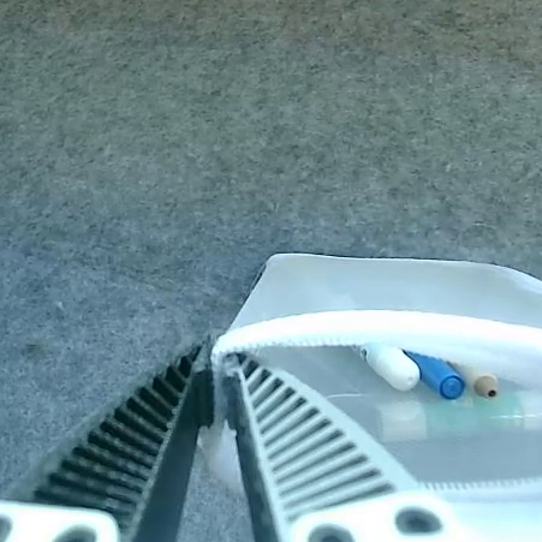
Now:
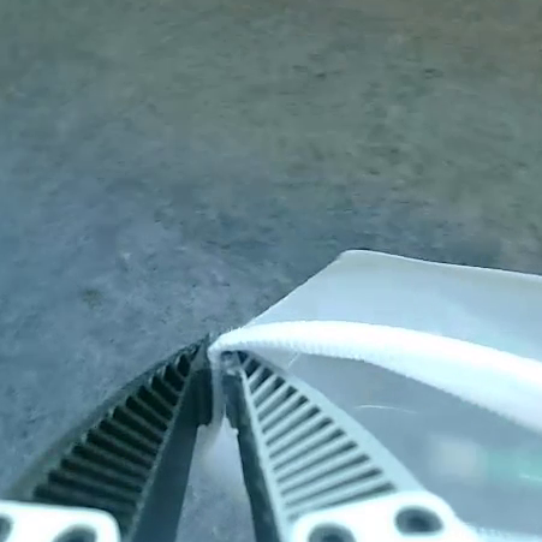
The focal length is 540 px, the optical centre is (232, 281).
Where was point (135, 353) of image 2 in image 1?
[86, 396]
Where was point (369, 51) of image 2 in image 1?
[253, 59]
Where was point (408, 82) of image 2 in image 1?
[294, 80]
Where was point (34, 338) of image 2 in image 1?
out of view
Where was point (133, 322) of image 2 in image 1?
[79, 366]
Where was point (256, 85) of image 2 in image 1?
[153, 114]
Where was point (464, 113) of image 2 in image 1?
[353, 98]
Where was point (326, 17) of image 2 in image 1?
[206, 36]
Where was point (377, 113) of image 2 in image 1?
[272, 115]
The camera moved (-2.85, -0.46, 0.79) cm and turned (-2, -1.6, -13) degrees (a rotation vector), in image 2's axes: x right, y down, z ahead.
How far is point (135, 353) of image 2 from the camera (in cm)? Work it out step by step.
Match in image 1: (86, 396)
Lens distortion: small
Corrected for the turn = (86, 396) rotated by (2, 1.6, 13) degrees = (83, 342)
Shift in x = 83 - 135 = -52 px
Pixels from centre = 83 - 232 = -149 px
Depth = (focal length × move right - pixels from centre × move ahead) / shift = (540 × (-2.85) - (-149) × 0.79) / (-52) = (-1539 - (-117.71)) / (-52) = -1421.29 / (-52) = 27.3 cm
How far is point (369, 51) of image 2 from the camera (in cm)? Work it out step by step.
Match in image 1: (253, 59)
Lens distortion: small
Corrected for the turn = (253, 59) rotated by (2, 1.6, 13) degrees = (321, 49)
Shift in x = 321 - 369 = -48 px
Pixels from centre = 321 - 232 = 89 px
Depth = (focal length × move right - pixels from centre × move ahead) / shift = (540 × (-2.85) - 89 × 0.79) / (-48) = (-1539 - 70.31) / (-48) = -1609.31 / (-48) = 33.5 cm
